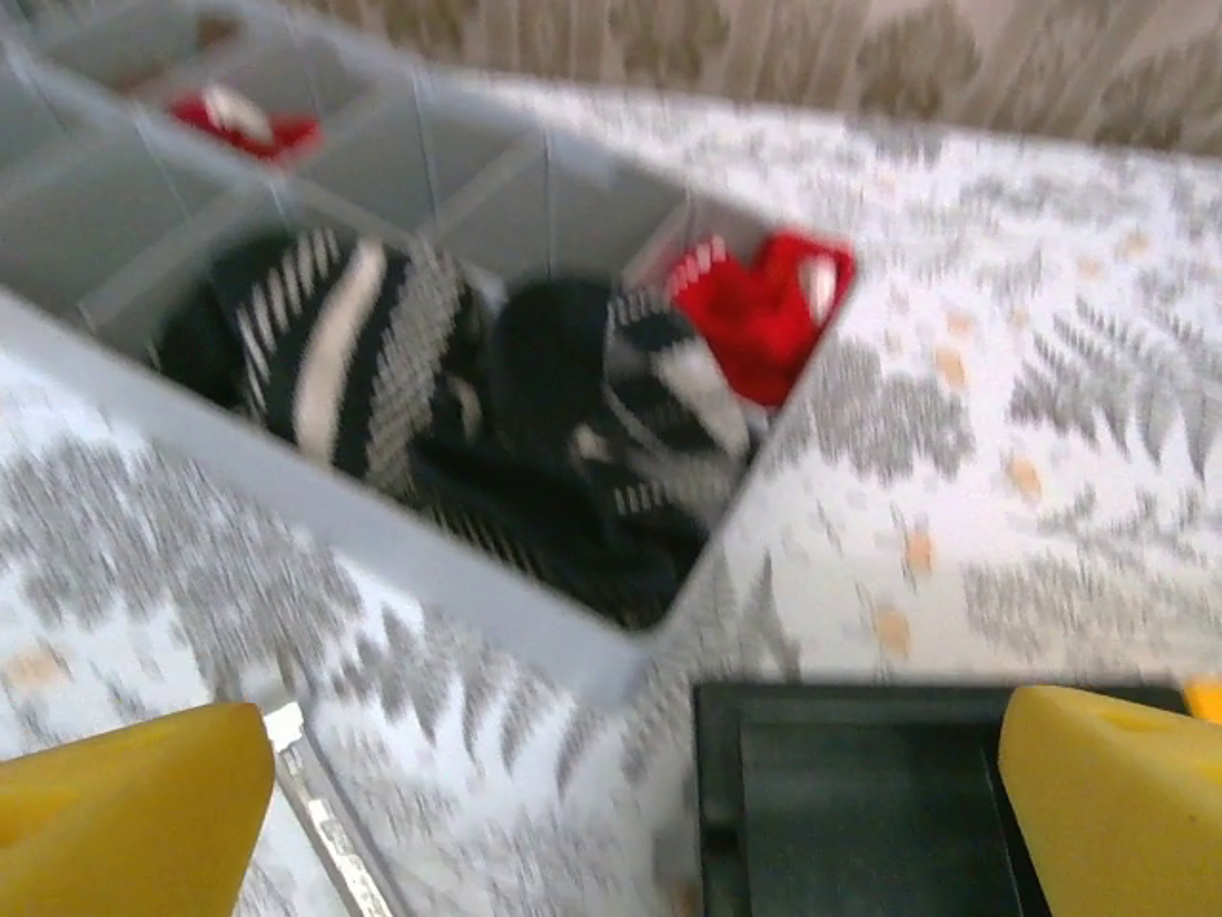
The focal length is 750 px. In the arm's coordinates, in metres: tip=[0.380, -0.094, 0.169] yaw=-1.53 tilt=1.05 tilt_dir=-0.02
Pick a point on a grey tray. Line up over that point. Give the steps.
Grey tray: pixel (121, 201)
Where the gripper would land: (578, 863)
Offset right in the image ~ -0.164 m
Offset up in the image ~ 0.192 m
Image right, in the arm's axes = (cos(yaw), sin(yaw)) = (cos(-1.53), sin(-1.53)) = (0.041, -0.999)
Image up, in the arm's axes = (-sin(yaw), cos(yaw)) = (0.999, 0.041)
Move = offset right * image right + offset up * image up = -0.164 * (0.041, -0.999) + 0.192 * (0.999, 0.041) = (0.185, 0.172) m
New position = tip + move = (0.380, -0.094) + (0.185, 0.172) = (0.565, 0.078) m
Length of the move = sqrt(0.185**2 + 0.172**2) = 0.253 m
Lined up before the move (within 0.02 m)? 0.253 >= 0.02, so no
